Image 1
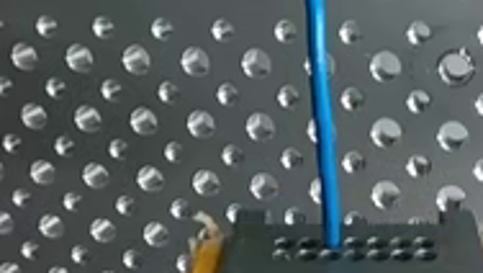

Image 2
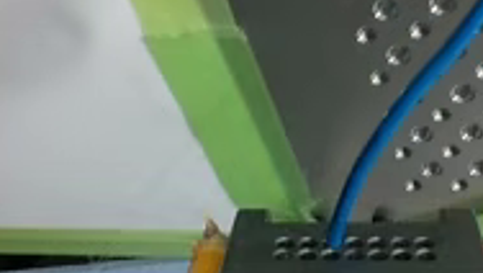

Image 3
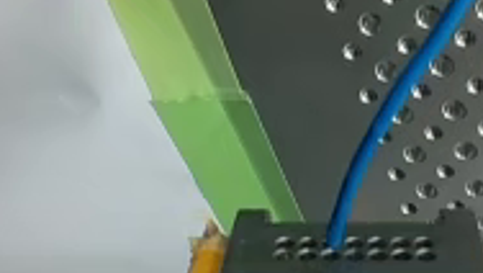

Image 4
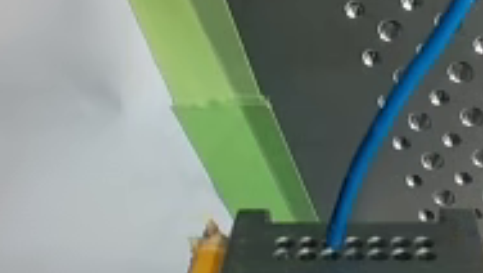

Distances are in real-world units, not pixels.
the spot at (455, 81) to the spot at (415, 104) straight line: 20 mm
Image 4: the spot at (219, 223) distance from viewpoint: 374 mm
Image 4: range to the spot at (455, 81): 268 mm
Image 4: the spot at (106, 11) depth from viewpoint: 307 mm
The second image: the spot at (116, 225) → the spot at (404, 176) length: 180 mm
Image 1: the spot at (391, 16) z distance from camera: 217 mm
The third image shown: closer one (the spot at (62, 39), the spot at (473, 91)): The spot at (473, 91)
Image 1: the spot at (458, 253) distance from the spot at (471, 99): 110 mm
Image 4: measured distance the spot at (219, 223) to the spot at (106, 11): 118 mm
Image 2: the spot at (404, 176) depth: 326 mm
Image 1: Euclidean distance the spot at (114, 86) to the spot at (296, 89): 62 mm
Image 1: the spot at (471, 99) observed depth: 215 mm
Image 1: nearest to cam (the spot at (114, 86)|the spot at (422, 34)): The spot at (422, 34)
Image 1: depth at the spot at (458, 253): 114 mm
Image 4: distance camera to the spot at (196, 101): 321 mm
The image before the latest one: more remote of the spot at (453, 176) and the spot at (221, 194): The spot at (221, 194)
